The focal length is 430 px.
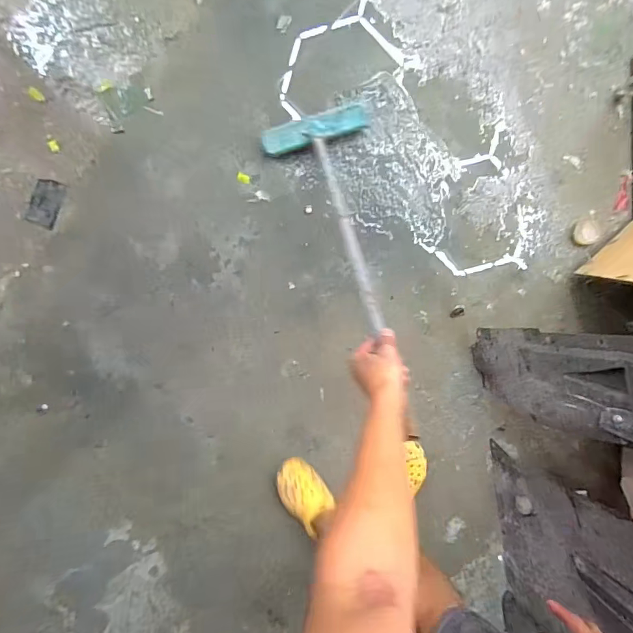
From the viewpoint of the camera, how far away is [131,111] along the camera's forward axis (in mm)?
1090

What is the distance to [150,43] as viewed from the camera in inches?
42.31

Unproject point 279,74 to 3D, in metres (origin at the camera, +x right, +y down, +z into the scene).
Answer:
(-0.085, -0.583, 1.069)

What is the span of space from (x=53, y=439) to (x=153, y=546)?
372 millimetres

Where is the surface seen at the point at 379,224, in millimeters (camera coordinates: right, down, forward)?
(161, -226, 1059)

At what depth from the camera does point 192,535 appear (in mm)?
1135

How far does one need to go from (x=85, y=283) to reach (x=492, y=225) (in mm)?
1021

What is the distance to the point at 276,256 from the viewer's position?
108.6 centimetres

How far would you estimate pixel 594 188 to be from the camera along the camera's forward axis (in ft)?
3.278

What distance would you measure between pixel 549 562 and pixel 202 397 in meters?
0.902

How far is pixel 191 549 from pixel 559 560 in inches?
35.15

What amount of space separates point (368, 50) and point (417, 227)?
438 millimetres

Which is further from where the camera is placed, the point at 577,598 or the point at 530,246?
the point at 530,246

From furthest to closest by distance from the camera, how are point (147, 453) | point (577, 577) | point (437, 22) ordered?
point (147, 453) → point (437, 22) → point (577, 577)

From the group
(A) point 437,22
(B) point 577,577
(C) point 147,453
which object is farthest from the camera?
(C) point 147,453

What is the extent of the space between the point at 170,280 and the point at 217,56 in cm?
54.7

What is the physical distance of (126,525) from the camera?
1146 mm

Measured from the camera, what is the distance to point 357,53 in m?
1.051

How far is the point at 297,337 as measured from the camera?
109.8cm

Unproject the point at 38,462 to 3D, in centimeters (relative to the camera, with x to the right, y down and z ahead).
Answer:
(-70.1, 37.5, 115.9)

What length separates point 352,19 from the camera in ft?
3.401

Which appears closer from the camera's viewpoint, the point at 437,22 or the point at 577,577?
the point at 577,577

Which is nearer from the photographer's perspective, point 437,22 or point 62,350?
point 437,22
